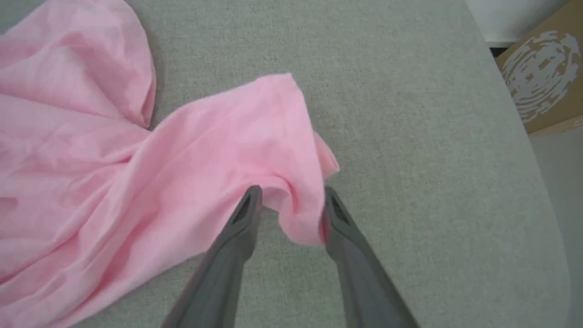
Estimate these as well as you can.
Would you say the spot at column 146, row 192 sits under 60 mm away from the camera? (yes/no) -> no
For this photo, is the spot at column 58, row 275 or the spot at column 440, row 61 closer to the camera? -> Should be the spot at column 58, row 275.
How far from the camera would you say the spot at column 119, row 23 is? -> The camera is 157 mm from the spot at column 119, row 23.
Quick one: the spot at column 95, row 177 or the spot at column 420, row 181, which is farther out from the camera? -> The spot at column 420, row 181 is more distant.
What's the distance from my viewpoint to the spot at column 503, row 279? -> I'd estimate 157 mm.
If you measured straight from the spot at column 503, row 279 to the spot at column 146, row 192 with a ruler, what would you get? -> Close to 251 mm.
